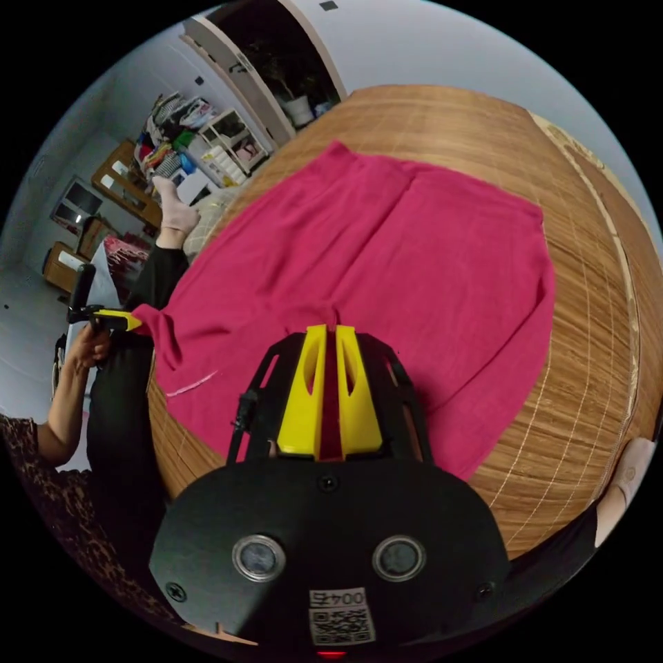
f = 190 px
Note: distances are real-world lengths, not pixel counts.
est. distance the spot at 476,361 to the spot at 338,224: 23 centimetres
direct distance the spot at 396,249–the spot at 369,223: 5 centimetres
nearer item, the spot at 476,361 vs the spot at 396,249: The spot at 476,361
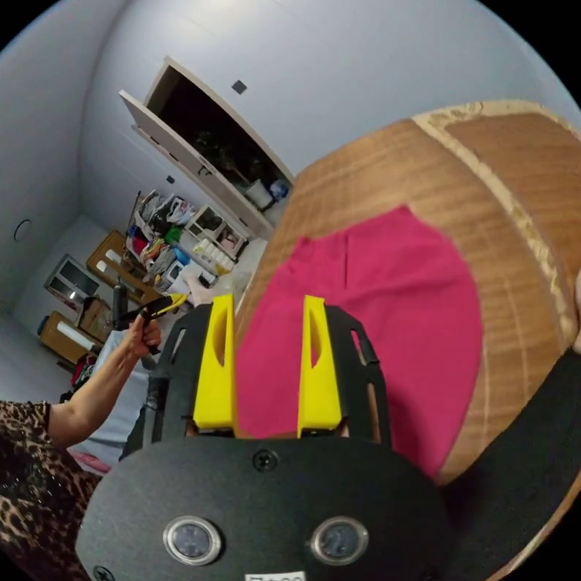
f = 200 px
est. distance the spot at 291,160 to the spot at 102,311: 463 centimetres
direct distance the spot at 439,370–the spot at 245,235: 322 centimetres
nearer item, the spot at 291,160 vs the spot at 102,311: The spot at 291,160
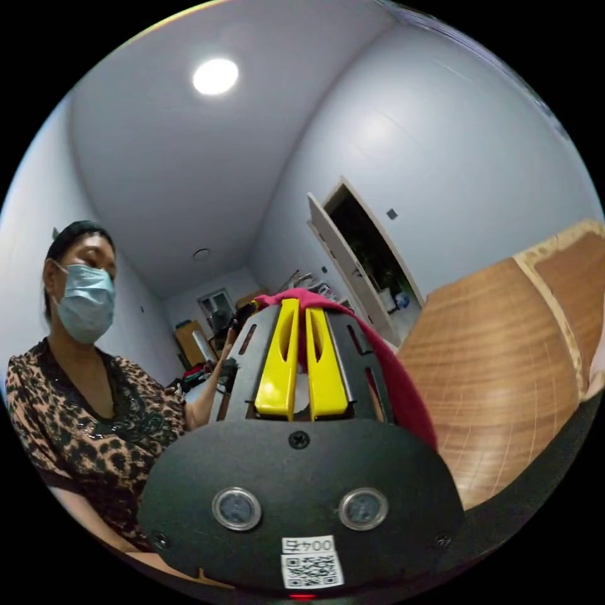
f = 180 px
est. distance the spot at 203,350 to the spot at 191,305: 170 centimetres
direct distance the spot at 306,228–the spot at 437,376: 332 centimetres
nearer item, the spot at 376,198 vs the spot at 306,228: The spot at 376,198
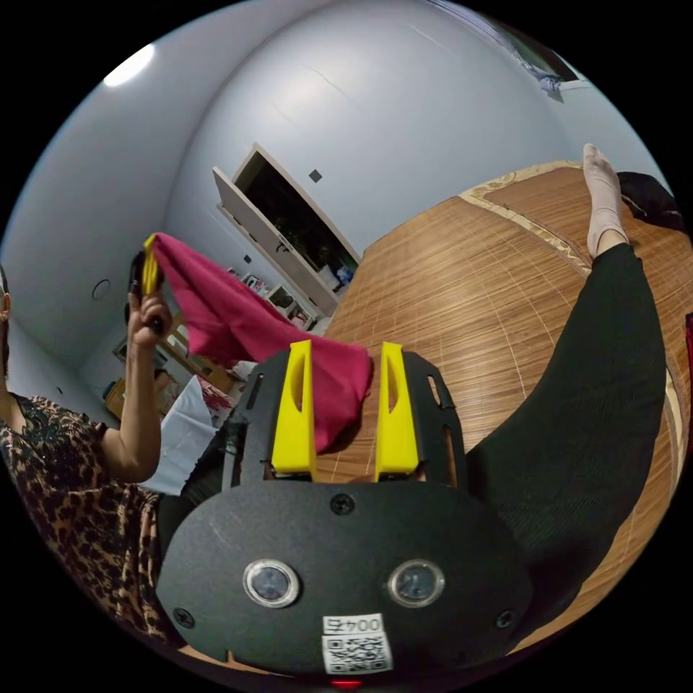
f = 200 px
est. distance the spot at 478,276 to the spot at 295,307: 307 centimetres
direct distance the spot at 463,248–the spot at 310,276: 207 centimetres
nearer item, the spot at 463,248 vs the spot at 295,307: The spot at 463,248
